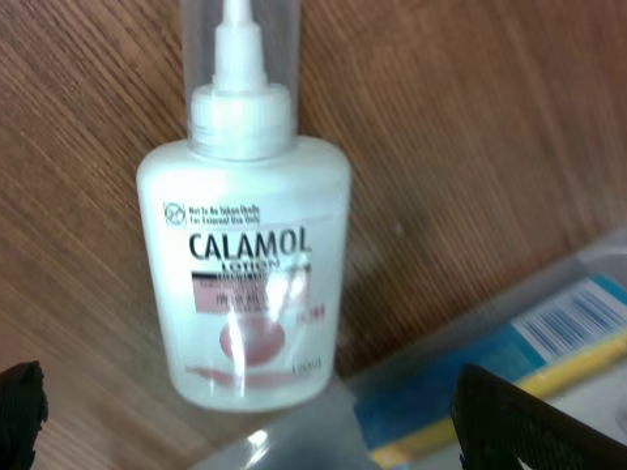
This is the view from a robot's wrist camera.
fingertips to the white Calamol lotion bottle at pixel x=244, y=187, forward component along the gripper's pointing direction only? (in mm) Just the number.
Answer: 33
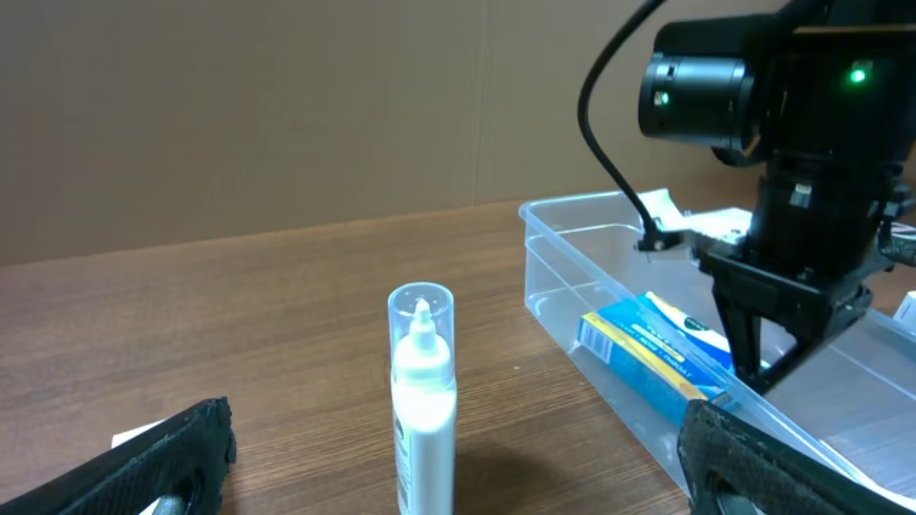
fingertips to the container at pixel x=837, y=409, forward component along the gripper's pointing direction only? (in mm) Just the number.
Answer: 161
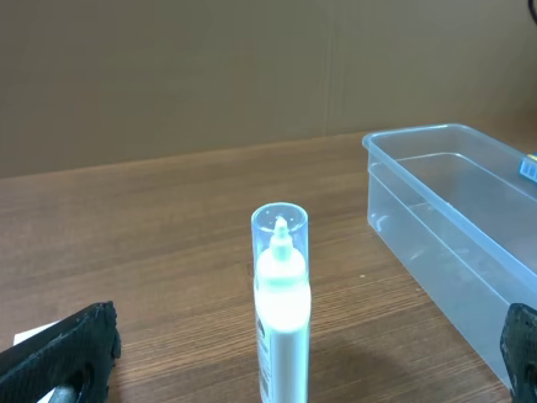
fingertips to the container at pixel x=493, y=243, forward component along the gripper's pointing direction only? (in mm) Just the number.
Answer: 135
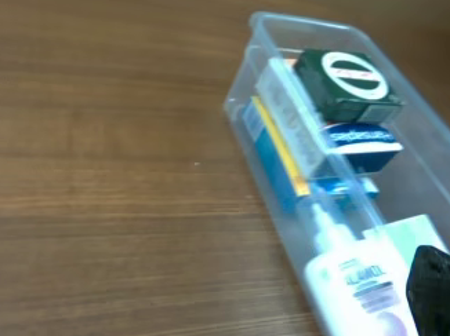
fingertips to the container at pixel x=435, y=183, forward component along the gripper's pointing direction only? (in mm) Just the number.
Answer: 212
